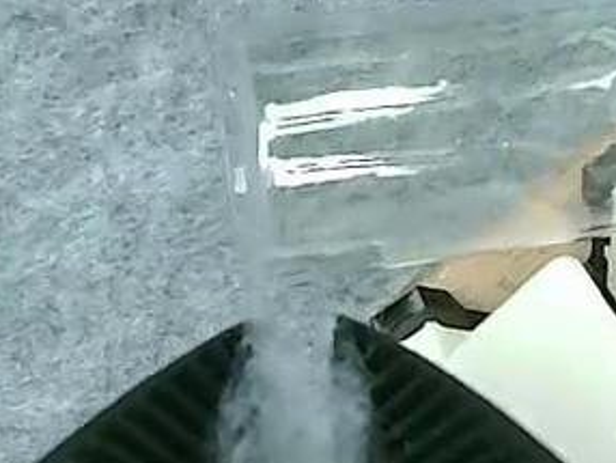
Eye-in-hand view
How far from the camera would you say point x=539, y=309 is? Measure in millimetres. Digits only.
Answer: 188
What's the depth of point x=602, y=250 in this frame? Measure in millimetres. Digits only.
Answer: 207
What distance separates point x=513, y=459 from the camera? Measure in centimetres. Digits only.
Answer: 10.5
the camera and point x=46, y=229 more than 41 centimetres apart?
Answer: Nope.
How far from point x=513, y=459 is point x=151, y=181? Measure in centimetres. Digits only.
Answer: 9.6
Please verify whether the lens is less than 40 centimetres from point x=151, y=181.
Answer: Yep.
